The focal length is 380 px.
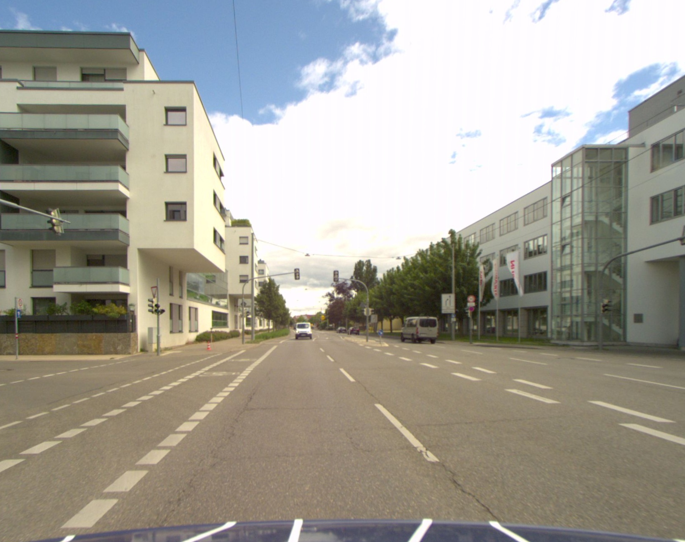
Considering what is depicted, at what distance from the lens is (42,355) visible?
19.3 m

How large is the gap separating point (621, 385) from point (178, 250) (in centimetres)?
2163

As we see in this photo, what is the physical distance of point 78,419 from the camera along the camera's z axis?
6.35 m

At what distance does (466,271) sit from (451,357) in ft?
92.4

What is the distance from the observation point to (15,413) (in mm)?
6771

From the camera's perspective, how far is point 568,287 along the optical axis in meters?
31.2

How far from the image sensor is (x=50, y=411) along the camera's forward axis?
7.01 meters

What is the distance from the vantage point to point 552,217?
134 ft

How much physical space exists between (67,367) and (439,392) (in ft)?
51.1

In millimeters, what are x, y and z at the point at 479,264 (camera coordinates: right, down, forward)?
(14825, -342, 44976)

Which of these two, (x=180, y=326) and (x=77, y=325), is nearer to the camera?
(x=77, y=325)

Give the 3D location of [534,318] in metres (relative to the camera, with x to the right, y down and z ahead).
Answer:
(20.15, 5.35, 42.96)

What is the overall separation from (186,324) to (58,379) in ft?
67.1

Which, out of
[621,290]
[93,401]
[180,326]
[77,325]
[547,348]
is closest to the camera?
[93,401]

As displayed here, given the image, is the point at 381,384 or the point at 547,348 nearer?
the point at 381,384

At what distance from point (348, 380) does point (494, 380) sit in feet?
11.9

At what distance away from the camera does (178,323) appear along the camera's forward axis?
2920cm

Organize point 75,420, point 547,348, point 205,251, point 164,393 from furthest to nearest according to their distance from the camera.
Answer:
point 205,251
point 547,348
point 164,393
point 75,420

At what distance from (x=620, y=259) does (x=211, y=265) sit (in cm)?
3009

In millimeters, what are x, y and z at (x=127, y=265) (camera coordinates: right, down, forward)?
(-13978, -343, 23513)

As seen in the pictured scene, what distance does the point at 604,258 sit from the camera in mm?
30043

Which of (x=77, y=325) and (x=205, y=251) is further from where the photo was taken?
(x=205, y=251)

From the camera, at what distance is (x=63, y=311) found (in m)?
19.7
